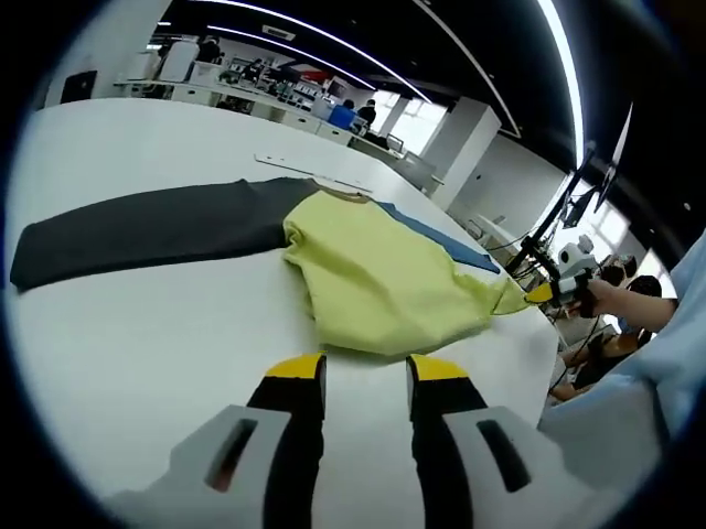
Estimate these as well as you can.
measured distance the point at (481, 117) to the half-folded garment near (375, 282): 462.0 centimeters
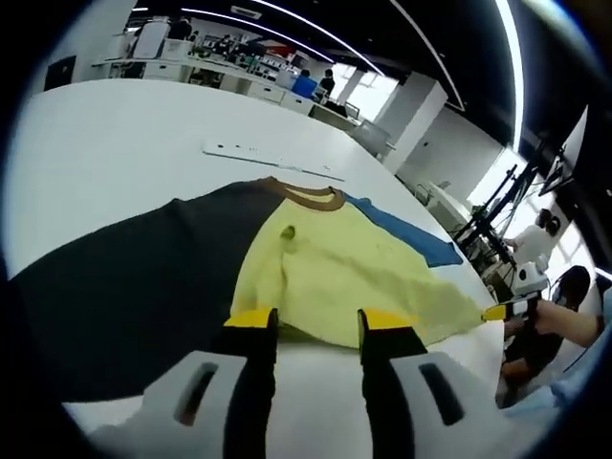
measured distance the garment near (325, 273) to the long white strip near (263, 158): 22.2 centimeters
